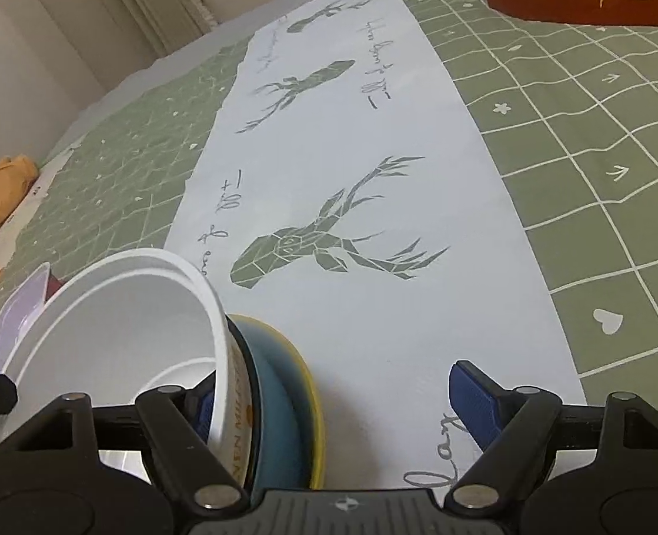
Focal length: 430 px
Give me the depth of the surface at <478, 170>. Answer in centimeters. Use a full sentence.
From the viewpoint of this photo, the surface at <478, 170> is 28cm away.
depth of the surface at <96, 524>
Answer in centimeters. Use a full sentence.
Seen from the camera, the surface at <96, 524> lies at a depth of 5cm.
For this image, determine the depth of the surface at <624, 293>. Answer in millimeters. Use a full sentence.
Relative to the camera, the surface at <624, 293> sits at a depth of 179mm.
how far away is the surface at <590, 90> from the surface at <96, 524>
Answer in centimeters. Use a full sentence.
The real-world distance between the surface at <96, 524> and the surface at <590, 90> is approximately 37cm.
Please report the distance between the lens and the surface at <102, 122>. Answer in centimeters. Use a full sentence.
The surface at <102, 122> appears at a camera distance of 102cm.
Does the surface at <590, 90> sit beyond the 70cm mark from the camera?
No
